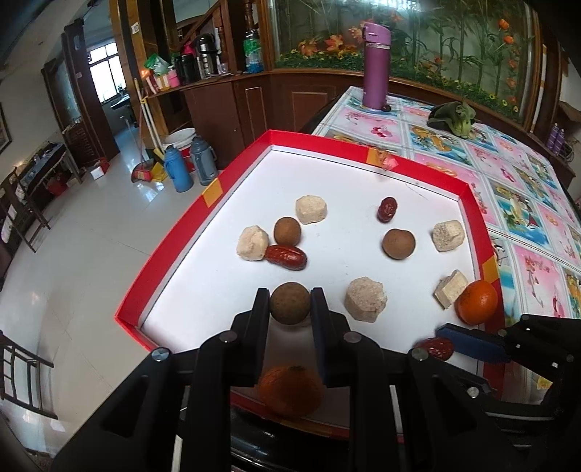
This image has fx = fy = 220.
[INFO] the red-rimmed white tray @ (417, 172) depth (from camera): 22.3 cm
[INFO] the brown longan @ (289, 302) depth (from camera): 10.8 cm
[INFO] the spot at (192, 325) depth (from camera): 13.5 cm
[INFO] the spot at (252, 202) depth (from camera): 21.0 cm
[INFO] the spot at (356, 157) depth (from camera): 24.3 cm
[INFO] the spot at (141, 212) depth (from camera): 143.6 cm
